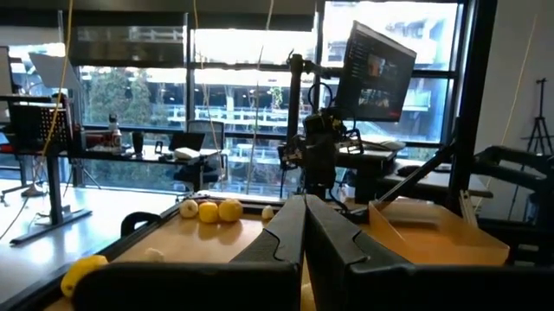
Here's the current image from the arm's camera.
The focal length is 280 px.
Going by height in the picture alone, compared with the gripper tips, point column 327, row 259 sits lower.
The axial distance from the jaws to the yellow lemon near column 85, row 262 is 9.2in.
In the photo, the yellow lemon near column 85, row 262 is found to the left of the gripper.
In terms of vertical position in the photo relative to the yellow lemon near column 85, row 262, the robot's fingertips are further up.
